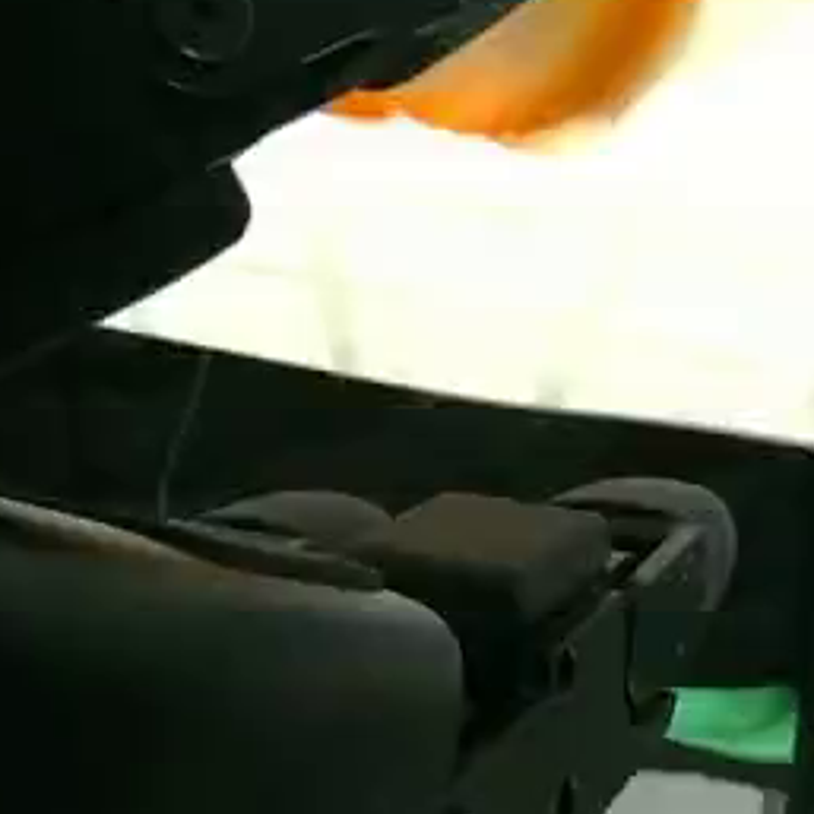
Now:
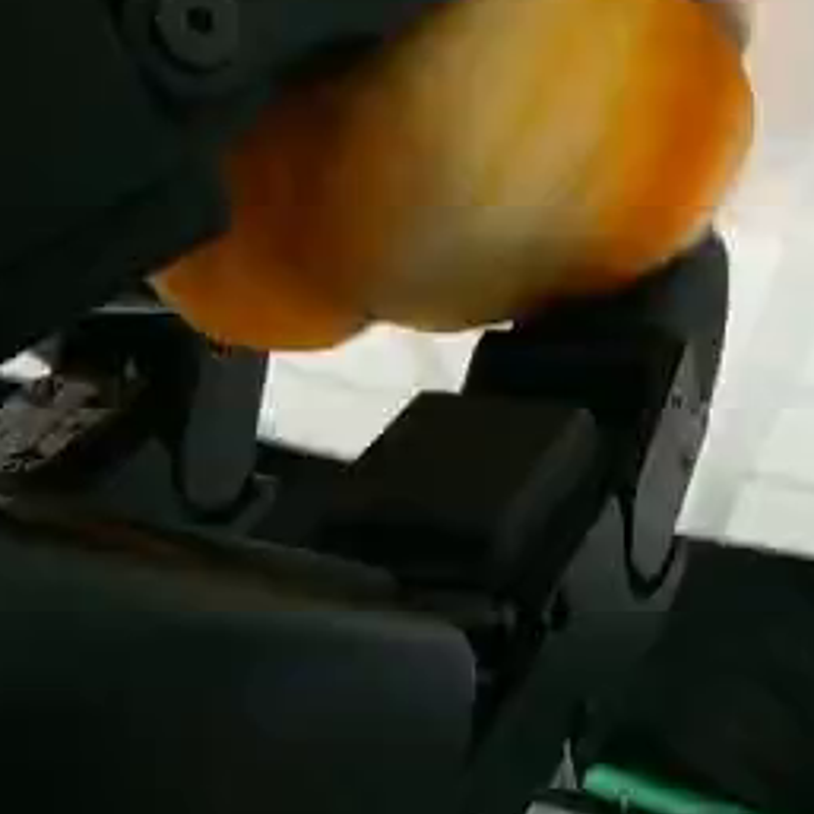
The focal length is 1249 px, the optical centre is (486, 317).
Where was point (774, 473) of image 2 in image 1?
[617, 331]
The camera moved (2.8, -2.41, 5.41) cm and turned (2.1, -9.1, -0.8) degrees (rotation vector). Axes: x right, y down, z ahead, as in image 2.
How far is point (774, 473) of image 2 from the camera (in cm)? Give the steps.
Match in image 1: (617, 331)
Lens distortion: small
With the camera's turn undone = (617, 331) rotated by (-2.1, 9.1, 0.8) degrees = (822, 381)
Shift in y = 381 − 473 = -92 px
Pixels from centre = 381 − 317 = 64 px
Depth = (focal length × move down − pixels from centre × move ahead) ÷ shift = (1249 × (-2.41) − 64 × 5.41) ÷ (-92) = (-3010.09 − 346.24) ÷ (-92) = -3356.33 ÷ (-92) = 36.5 cm
